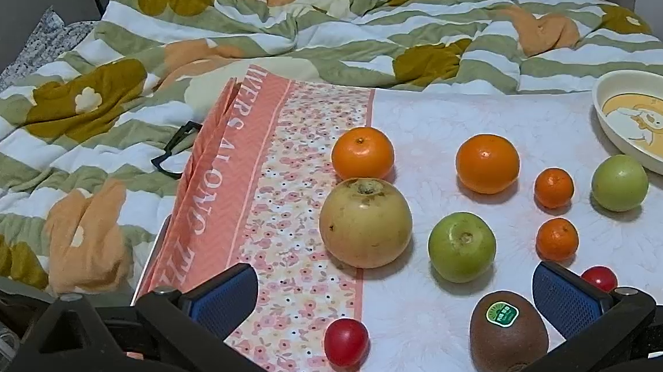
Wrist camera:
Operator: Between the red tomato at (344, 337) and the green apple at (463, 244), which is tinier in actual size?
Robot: the red tomato
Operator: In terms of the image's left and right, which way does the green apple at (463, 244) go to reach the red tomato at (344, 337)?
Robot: left
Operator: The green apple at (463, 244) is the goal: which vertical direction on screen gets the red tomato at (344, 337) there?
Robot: up
